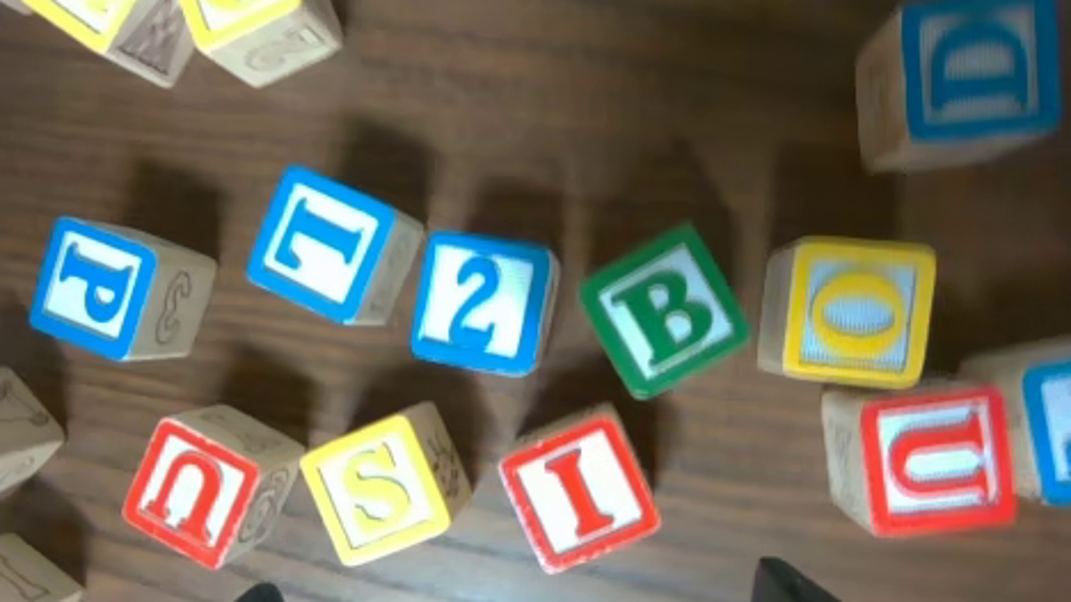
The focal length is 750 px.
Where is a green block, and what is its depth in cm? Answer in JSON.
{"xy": [657, 298], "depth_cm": 16.9}
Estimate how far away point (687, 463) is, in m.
0.200
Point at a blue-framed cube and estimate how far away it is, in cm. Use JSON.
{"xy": [490, 278], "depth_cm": 17.3}
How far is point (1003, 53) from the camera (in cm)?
15.5
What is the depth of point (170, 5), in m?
0.192
